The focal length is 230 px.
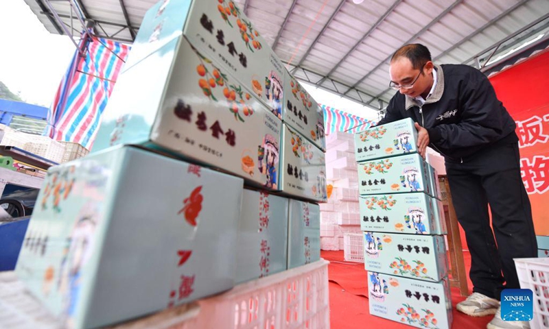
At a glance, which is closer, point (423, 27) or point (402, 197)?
point (402, 197)

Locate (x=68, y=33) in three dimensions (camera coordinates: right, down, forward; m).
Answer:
(-2.14, -1.36, 2.43)

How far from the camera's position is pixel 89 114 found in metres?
2.97

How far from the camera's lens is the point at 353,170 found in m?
3.67

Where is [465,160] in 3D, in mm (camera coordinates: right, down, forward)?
(970, -23, 1184)

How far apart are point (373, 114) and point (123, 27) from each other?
6.48 meters

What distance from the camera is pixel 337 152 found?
372 cm

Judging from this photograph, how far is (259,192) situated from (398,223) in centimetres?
90

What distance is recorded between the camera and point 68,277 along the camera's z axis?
11.9 inches

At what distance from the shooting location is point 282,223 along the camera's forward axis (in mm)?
686

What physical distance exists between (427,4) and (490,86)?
3690mm

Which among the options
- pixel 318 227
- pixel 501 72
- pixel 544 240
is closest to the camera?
pixel 318 227

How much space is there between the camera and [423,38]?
14.1 feet

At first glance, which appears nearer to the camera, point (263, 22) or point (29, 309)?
point (29, 309)

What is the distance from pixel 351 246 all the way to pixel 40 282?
9.13ft

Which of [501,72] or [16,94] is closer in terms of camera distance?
[501,72]

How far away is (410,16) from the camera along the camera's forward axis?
395 cm

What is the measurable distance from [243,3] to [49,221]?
15.0 ft

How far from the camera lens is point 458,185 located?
1.27 metres

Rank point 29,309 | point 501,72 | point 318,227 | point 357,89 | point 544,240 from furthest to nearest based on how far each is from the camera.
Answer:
point 357,89 → point 501,72 → point 544,240 → point 318,227 → point 29,309

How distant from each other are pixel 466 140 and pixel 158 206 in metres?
1.26

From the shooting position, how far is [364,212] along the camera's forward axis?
4.31ft

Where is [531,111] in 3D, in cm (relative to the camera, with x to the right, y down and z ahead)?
(255, -53, 231)
